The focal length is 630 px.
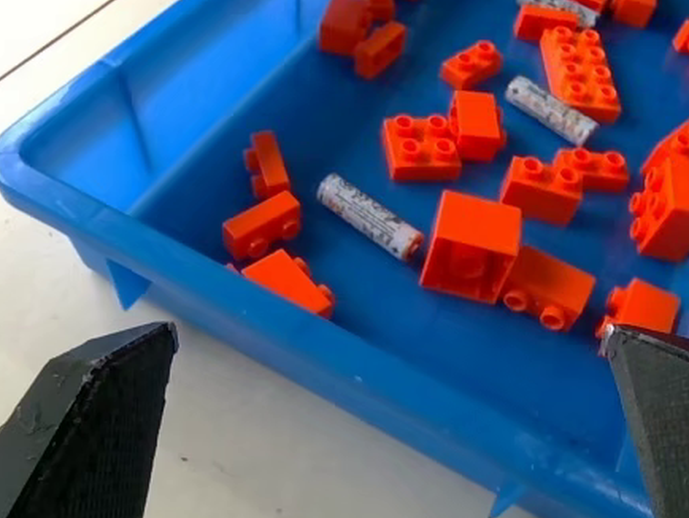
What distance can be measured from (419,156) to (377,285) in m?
0.064

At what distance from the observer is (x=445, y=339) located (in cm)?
22.9

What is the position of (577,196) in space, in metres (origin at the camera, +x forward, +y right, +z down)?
(0.256, 0.094, -0.025)

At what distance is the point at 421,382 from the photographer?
0.520ft

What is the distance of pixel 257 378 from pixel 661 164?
0.203 m

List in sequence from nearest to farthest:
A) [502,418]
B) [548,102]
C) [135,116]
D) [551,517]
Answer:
[502,418] → [551,517] → [135,116] → [548,102]

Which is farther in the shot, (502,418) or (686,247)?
(686,247)

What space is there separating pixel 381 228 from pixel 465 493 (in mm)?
101

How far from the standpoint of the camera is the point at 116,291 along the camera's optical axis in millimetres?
207

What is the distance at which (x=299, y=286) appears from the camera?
21.9 cm

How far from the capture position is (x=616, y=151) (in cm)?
29.9

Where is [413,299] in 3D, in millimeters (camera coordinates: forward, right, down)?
(237, 26, 16)

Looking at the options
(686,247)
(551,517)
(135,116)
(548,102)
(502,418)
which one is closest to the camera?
(502,418)

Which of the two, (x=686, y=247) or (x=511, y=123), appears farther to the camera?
(x=511, y=123)

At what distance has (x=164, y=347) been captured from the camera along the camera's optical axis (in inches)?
3.91

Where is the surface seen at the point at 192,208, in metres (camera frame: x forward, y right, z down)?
(0.250, -0.060, -0.020)

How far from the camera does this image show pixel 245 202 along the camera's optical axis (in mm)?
256

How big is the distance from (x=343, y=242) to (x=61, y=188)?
0.107 metres

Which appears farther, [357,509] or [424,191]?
[424,191]

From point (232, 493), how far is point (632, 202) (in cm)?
20.2

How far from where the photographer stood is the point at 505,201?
0.265 m

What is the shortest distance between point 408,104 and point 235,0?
0.303ft

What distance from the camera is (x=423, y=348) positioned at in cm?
22.6
